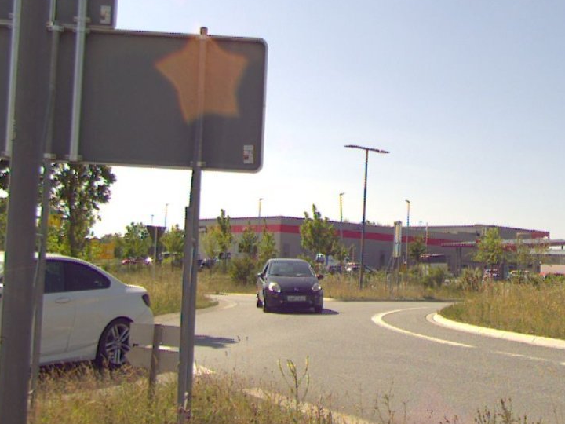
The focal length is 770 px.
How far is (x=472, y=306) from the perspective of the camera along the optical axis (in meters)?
17.2

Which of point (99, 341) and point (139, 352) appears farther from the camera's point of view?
point (99, 341)

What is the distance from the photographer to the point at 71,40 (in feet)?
17.6

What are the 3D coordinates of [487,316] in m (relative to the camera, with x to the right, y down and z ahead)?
(4.39, 2.14, 16.16)

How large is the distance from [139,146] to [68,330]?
4582mm

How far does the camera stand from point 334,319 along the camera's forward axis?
16.6 meters

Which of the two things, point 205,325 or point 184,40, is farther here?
point 205,325

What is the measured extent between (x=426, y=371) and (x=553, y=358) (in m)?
2.34

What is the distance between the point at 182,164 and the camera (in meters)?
5.13

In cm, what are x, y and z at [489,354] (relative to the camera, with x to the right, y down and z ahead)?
(298, 197, 1086)

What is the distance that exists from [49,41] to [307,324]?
417 inches

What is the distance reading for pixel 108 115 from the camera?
214 inches

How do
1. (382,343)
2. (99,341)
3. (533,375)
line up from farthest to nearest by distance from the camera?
(382,343), (99,341), (533,375)

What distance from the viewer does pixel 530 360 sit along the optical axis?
402 inches

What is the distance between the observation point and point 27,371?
30.8 feet

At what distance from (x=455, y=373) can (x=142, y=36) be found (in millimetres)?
5722

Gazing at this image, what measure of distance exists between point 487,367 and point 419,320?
6964mm

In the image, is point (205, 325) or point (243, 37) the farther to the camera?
point (205, 325)

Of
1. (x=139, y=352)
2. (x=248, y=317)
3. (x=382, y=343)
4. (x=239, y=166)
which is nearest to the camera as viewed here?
(x=239, y=166)

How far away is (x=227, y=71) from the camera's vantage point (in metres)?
5.48

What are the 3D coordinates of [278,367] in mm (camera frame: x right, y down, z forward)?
(-30, 1840, 9488)

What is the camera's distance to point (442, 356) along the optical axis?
419 inches

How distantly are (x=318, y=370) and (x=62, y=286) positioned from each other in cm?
327
